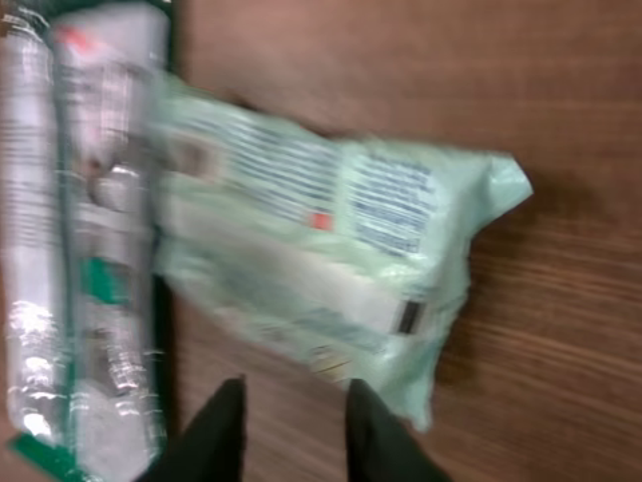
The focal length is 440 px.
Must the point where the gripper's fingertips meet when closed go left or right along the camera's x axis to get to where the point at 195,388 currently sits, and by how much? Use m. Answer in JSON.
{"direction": "left", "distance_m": 0.053}

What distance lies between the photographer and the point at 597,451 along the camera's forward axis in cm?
12.2

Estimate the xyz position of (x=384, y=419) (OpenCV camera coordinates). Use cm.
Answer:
(1.0, 3.0, 7.3)

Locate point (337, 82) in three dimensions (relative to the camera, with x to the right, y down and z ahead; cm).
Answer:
(0.5, -5.3, 14.6)

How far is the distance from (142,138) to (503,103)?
13.9 cm

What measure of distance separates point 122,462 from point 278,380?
113 mm

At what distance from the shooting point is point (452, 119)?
0.130 m

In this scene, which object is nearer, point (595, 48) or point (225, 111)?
point (595, 48)

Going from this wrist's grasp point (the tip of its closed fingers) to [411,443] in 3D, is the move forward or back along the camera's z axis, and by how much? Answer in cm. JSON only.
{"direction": "back", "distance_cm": 2.9}

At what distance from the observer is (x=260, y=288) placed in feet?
0.455

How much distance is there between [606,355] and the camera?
11.8 centimetres

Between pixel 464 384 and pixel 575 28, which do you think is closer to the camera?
pixel 575 28

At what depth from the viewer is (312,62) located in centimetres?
15.0

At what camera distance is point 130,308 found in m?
0.194

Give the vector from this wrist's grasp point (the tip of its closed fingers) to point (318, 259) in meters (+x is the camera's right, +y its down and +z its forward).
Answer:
(0.005, -0.029, 0.033)

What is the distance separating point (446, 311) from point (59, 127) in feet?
0.666

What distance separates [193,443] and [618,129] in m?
0.119

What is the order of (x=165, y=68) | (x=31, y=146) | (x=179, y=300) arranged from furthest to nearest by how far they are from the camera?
(x=31, y=146) → (x=179, y=300) → (x=165, y=68)

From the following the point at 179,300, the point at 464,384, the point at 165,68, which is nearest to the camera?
the point at 464,384

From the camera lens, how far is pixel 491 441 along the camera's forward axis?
0.135 metres

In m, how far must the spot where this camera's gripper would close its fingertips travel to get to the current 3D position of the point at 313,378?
0.073

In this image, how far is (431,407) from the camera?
0.470 feet

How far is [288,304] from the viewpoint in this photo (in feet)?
0.439

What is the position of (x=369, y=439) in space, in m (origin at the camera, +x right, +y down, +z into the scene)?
(0.007, 0.031, 0.067)

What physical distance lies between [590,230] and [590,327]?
26 mm

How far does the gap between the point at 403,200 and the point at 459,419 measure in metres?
0.076
